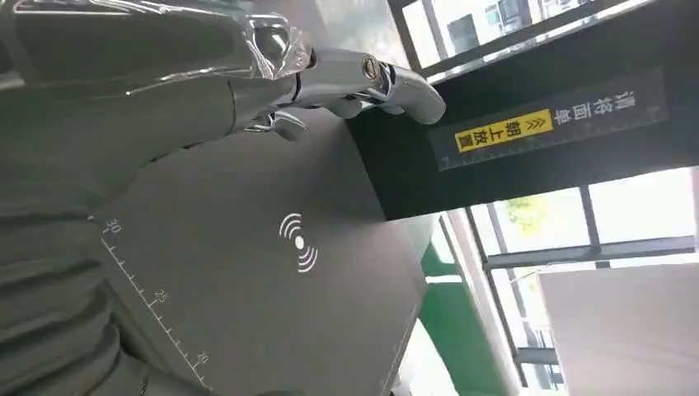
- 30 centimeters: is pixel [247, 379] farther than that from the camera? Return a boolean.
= false
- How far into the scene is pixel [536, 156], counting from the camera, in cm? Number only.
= 36.0
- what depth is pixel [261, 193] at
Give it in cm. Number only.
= 30.5
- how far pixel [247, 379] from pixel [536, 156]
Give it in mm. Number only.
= 331
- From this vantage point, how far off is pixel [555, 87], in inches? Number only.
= 12.9
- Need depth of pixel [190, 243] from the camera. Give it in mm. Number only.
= 231
